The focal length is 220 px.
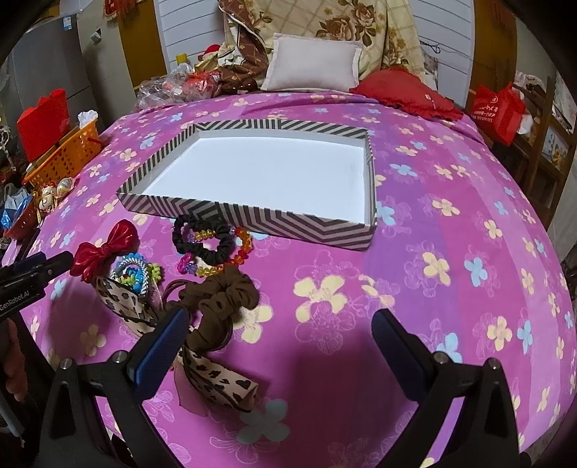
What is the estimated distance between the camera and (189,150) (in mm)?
363

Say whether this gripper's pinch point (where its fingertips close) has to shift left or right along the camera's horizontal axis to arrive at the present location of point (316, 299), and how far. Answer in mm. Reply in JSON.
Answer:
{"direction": "right", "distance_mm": 30}

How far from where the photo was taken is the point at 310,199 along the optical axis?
0.25 m

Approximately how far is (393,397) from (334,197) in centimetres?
21.1

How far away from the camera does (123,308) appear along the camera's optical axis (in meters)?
0.13

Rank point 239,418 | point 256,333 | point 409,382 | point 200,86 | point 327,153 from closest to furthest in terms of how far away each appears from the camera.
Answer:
point 409,382 < point 239,418 < point 256,333 < point 327,153 < point 200,86

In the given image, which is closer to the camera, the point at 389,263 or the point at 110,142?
the point at 389,263

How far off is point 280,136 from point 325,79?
0.61 metres

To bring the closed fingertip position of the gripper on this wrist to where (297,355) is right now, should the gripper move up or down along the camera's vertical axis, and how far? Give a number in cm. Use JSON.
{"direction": "down", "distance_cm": 4.3}

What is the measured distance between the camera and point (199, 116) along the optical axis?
517mm

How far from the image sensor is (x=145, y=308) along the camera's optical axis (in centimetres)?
14.6

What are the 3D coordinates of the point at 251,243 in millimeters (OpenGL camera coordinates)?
(-26, 3, -207)

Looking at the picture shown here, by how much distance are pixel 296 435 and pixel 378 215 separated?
22.4 cm

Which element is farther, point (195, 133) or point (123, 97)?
point (123, 97)

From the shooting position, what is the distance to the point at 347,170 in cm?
28.0

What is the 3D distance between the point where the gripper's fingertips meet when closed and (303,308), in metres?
0.04

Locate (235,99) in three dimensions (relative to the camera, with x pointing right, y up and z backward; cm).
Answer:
(-13.1, 44.6, -55.4)

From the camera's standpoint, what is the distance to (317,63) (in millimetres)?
670

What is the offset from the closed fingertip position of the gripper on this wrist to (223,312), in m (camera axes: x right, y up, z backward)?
(-0.038, -0.009, -0.014)

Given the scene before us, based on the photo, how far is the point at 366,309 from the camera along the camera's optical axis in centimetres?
16.3

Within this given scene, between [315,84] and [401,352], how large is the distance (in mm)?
940

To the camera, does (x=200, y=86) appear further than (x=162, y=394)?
Yes

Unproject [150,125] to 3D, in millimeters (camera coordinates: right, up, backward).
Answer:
(-409, 388, -543)

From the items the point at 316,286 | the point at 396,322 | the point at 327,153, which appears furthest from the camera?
the point at 327,153

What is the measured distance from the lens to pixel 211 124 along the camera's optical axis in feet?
1.18

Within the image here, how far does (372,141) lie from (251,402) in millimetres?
413

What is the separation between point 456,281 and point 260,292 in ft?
0.64
